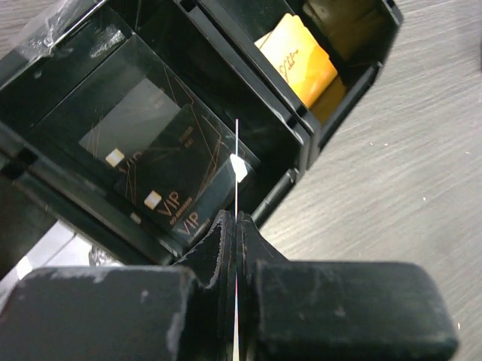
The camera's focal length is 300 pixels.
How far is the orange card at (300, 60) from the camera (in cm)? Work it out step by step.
Physical span ≈ 7.0 cm
Edges: (275, 28), (324, 89)
Span in pixels = √((324 − 275)² + (89 − 28)²) = 78 px
Distance from the camera = focal length × physical span / span in pixels = 300 × 7.0 / 78 = 26.9 cm
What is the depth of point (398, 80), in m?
0.325
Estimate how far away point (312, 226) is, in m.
0.293
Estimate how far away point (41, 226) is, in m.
0.202
